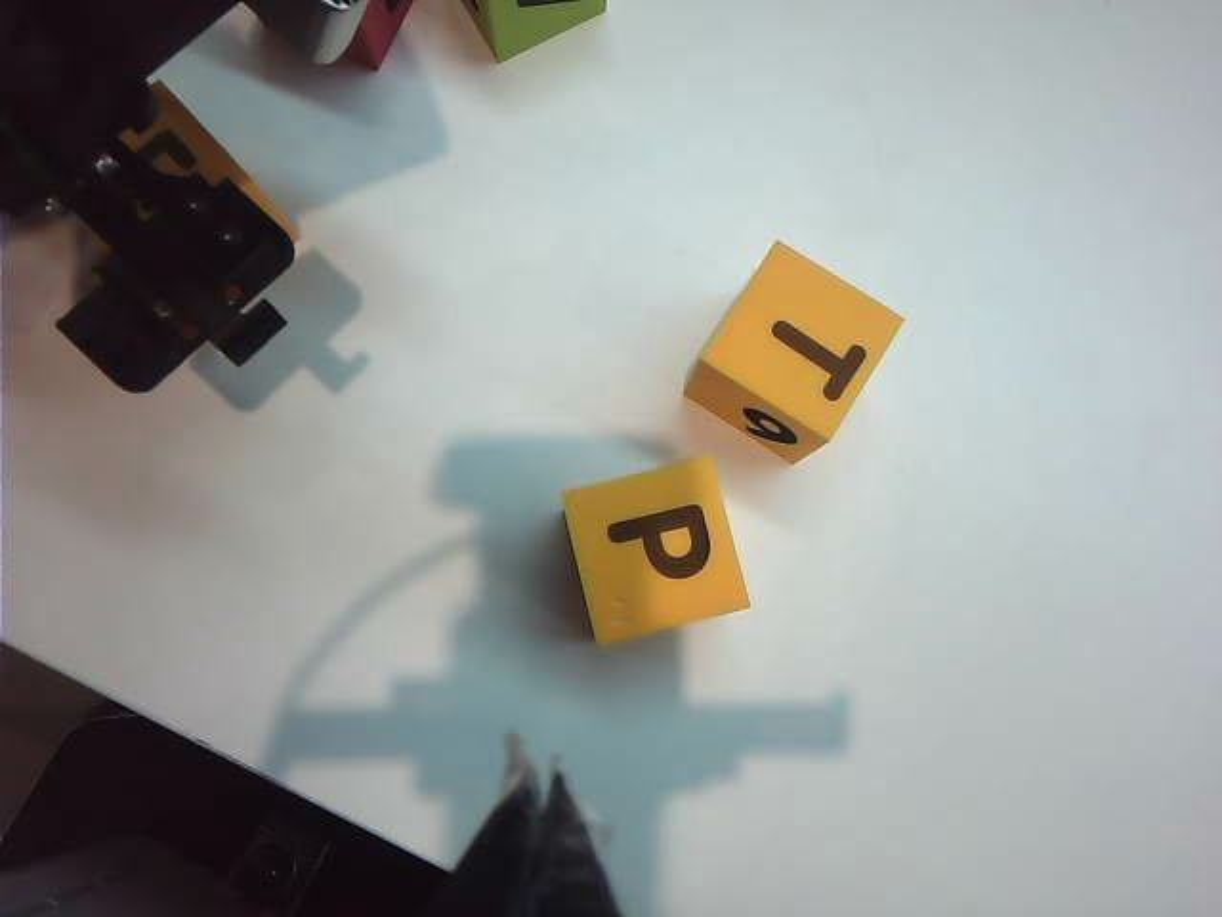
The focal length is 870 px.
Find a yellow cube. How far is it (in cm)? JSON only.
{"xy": [652, 535], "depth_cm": 27.5}
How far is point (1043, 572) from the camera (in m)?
0.33
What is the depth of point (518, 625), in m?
0.32
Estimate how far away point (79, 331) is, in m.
0.23
